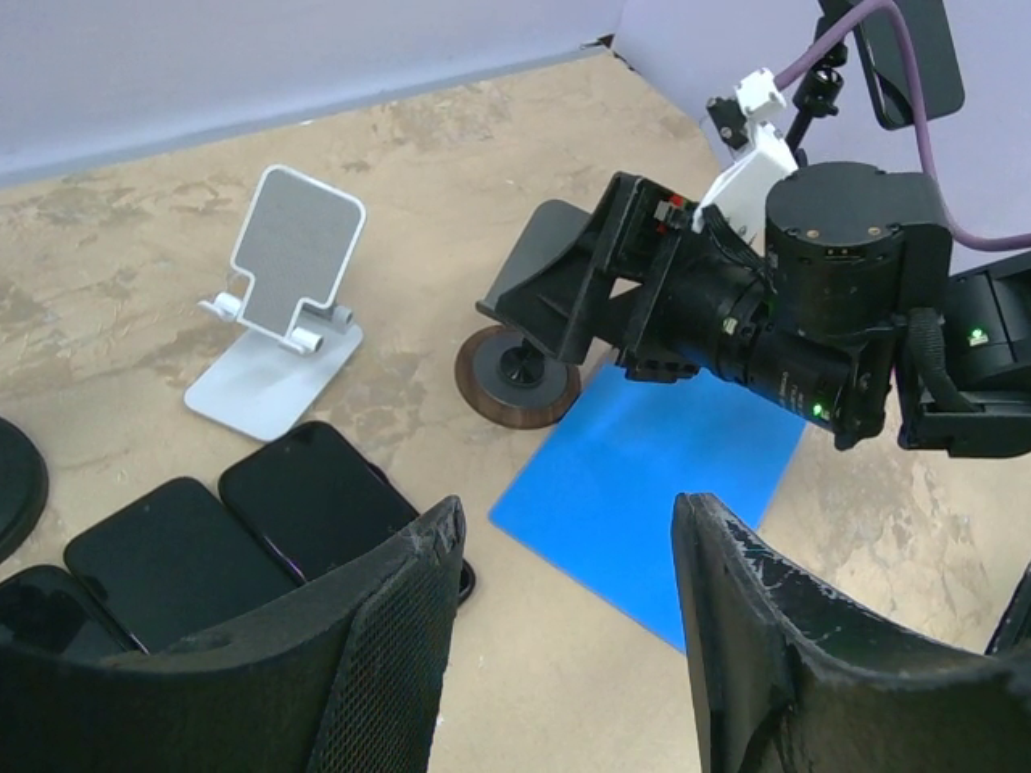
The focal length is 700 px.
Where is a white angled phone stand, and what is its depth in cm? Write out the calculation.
Position in the image: (255, 390)
Endpoints: (229, 426), (344, 193)
Size in the image = √((344 − 229)² + (426 − 193)²) = 260 px
Actual size ≈ 15.9 cm
Depth = focal length × actual size ÷ size in the image = 700 × 15.9 ÷ 260 = 42.8 cm
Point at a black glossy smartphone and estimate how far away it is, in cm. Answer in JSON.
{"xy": [169, 562], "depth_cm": 36.2}
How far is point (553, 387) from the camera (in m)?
0.511
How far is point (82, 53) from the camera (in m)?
0.479
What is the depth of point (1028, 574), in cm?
56.3
